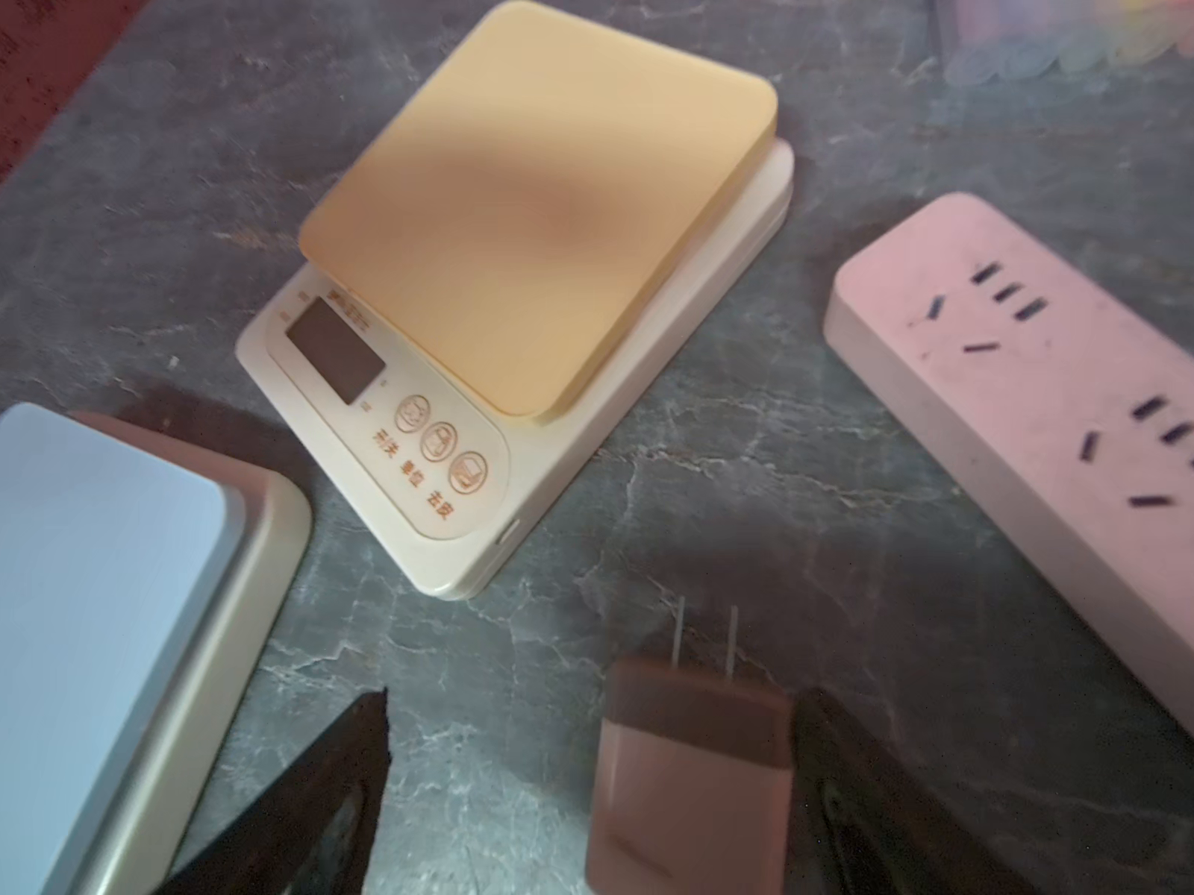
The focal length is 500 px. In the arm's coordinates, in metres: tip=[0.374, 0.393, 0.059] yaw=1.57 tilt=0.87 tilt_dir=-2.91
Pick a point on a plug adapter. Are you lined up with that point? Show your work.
Plug adapter: pixel (688, 783)
Where the gripper would land if lowered vertically: (614, 711)
Error right in the image ≈ 0.016 m
Error up in the image ≈ -0.012 m
Image right, in the arm's axes = (cos(yaw), sin(yaw)) = (cos(1.57), sin(1.57)) = (0.001, 1.000)
Image up, in the arm's axes = (-sin(yaw), cos(yaw)) = (-1.000, 0.001)
Move = error right * image right + error up * image up = 0.016 * (0.001, 1.000) + (-0.012) * (-1.000, 0.001) = (0.012, 0.016) m
Goal = tip + move = (0.374, 0.393) + (0.012, 0.016) = (0.386, 0.409) m
Length of the move = sqrt(0.012^2 + 0.016^2) = 0.02000 m
Lined up (within 0.02 m)? 0.02000 >= 0.02, so no
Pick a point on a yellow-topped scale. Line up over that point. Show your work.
Yellow-topped scale: pixel (535, 209)
Where the gripper would land if lowered vertically: (614, 711)
Error right in the image ≈ -0.022 m
Error up in the image ≈ 0.136 m
Image right, in the arm's axes = (cos(yaw), sin(yaw)) = (cos(1.57), sin(1.57)) = (0.001, 1.000)
Image up, in the arm's axes = (-sin(yaw), cos(yaw)) = (-1.000, 0.001)
Move = error right * image right + error up * image up = -0.022 * (0.001, 1.000) + 0.136 * (-1.000, 0.001) = (-0.136, -0.022) m
Goal = tip + move = (0.374, 0.393) + (-0.136, -0.022) = (0.238, 0.371) m
Length of the move = sqrt((-0.136)^2 + (-0.022)^2) = 0.138 m
Already lined up (within 0.02 m)? 0.138 >= 0.02, so no
